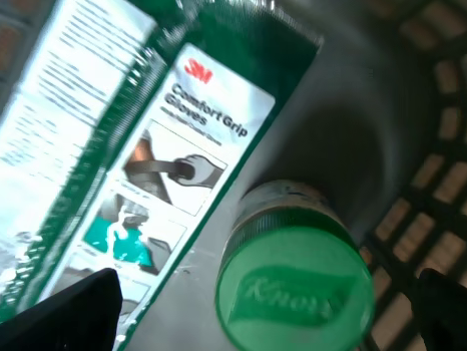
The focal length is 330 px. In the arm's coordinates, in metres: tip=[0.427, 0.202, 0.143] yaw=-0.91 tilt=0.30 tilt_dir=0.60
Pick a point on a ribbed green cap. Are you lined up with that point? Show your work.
Ribbed green cap: pixel (294, 297)
Going straight down, the gripper lands at: (262, 253)
Offset right in the picture ≈ 0.011 m
Offset up in the picture ≈ -0.015 m
Picture right, in the arm's axes = (cos(yaw), sin(yaw)) = (cos(-0.91), sin(-0.91)) = (0.614, -0.790)
Picture up, in the arm's axes = (-sin(yaw), cos(yaw)) = (0.790, 0.614)
Move = offset right × picture right + offset up × picture up = 0.011 × (0.614, -0.790) + (-0.015) × (0.790, 0.614) = (-0.005, -0.018) m
New position = tip + move = (0.427, 0.202) + (-0.005, -0.018) = (0.422, 0.184) m
Length of the move = √((-0.005)² + (-0.018)²) = 0.019 m
Lined up (within 0.02 m)? 0.019 < 0.02, so yes
